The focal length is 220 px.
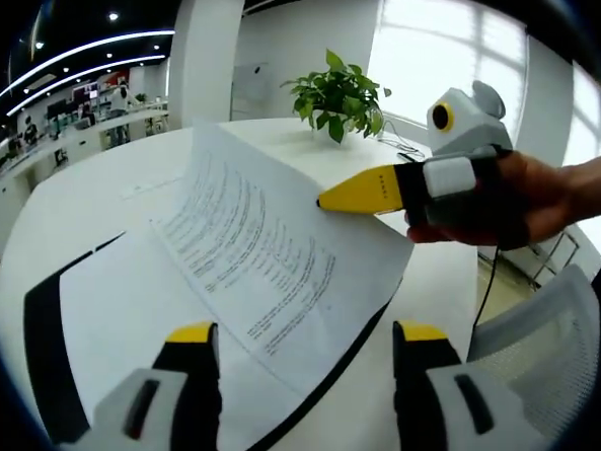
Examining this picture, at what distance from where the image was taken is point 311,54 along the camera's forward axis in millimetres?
2089

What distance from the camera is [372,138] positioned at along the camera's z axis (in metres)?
1.139

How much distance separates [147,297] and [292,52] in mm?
3168

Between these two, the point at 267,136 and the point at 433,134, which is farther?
the point at 267,136

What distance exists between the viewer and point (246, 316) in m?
0.175

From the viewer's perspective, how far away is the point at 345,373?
149 millimetres

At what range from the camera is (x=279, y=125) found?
1.032 m

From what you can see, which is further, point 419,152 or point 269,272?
point 419,152

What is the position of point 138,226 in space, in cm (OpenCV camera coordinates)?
(-24.2, 0.1, 25.2)

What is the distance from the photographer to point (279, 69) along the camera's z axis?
2.426 m

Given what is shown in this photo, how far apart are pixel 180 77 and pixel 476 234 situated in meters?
2.950

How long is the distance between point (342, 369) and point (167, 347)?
0.144 m

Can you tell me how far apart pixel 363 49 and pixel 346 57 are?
0.241 meters

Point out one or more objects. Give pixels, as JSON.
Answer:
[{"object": "page", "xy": [261, 252]}]

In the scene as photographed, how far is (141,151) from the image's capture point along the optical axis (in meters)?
0.556

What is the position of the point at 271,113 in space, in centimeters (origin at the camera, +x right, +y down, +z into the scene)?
(-44.0, -165.8, 282.7)

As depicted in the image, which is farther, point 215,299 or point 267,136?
point 267,136

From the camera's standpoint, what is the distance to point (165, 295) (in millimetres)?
176
